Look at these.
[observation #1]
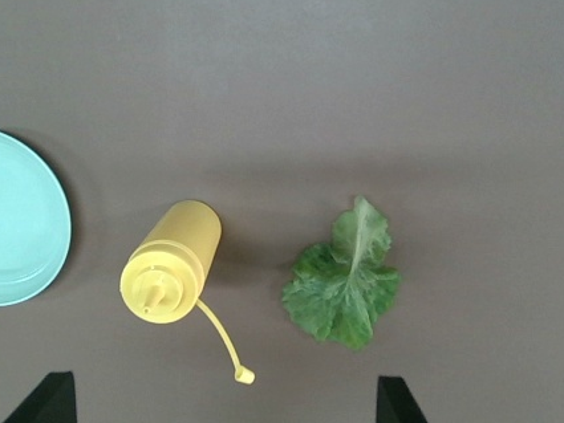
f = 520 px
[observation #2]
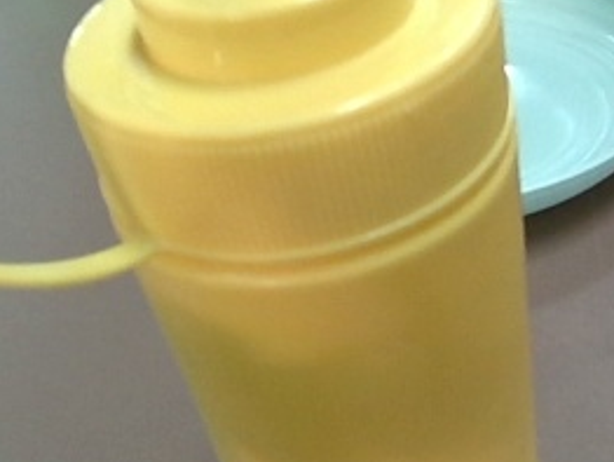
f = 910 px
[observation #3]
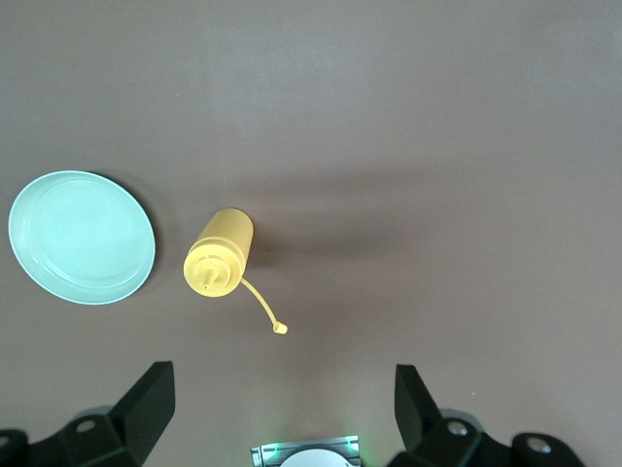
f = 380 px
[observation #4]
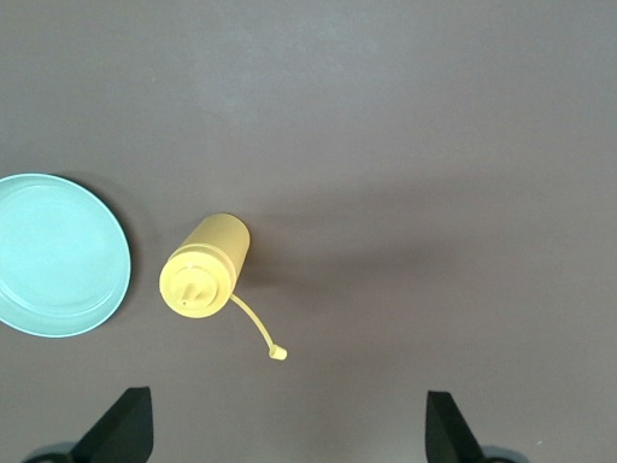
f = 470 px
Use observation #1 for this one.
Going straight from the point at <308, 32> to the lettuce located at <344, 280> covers 10.1 inches.
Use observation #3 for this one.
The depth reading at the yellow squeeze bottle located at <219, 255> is 15.5 inches.
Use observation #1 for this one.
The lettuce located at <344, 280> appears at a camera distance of 21.7 inches.
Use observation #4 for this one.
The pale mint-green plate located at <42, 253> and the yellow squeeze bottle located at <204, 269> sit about 11.2 inches from each other.
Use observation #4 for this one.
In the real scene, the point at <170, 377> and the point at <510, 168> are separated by 19.8 inches, point to point.
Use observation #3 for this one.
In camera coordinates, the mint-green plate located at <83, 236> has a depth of 21.4 inches.
